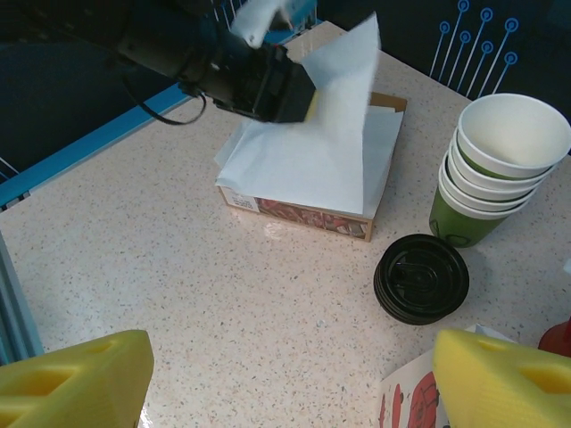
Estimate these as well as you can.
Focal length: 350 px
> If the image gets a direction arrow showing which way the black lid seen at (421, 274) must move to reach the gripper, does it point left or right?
Left.
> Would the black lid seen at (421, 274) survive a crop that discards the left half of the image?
Yes.
